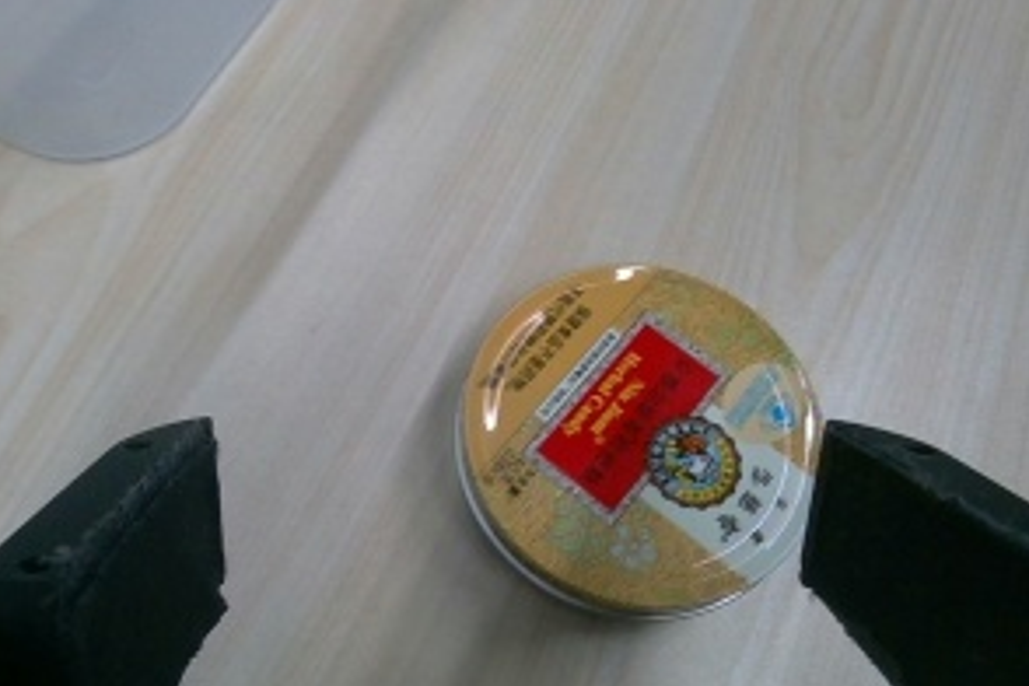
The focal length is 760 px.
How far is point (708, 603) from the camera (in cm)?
13.3
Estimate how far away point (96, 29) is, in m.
0.207
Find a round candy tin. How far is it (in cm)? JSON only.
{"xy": [642, 411], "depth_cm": 14.5}
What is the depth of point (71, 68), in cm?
20.1
